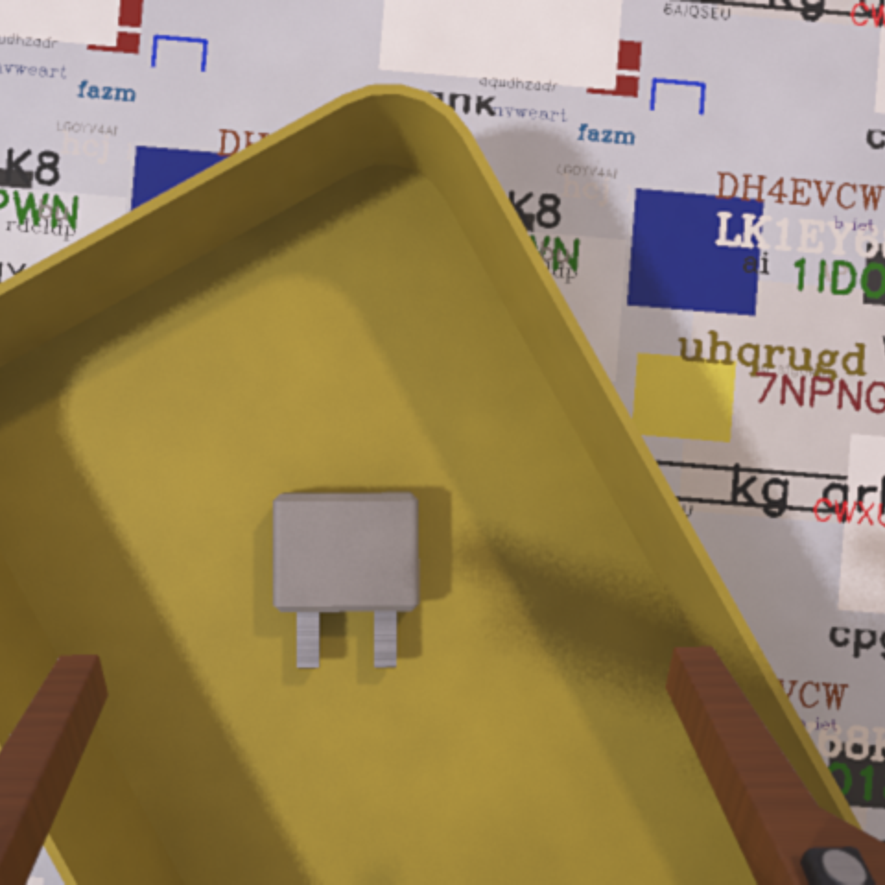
### Could you tell me how far to the left or right the tray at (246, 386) is from the fingers (centimeters)? Format: JSON Use signs: + is left.
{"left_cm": 4.1}

### What is the depth value of the plug (centimeters)? Format: JSON
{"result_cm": 20.8}

### The distance from the gripper fingertips to the spot at (107, 340) is what (centimeters)? Format: JSON
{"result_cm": 14.1}

### For alignment with the spot at (187, 679), would you move the gripper left or right? Format: JSON
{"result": "left"}

### In image space from the wrist cam, does the gripper go up or down toward the tray? Format: JSON
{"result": "up"}

### Which way is the spot at (421, 273) from the hand, and how far along each of the hand's axes (centimeters)? Format: JSON Use signs: + is left and up and forward.
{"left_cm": -1.1, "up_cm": 4.0, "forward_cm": 12.2}

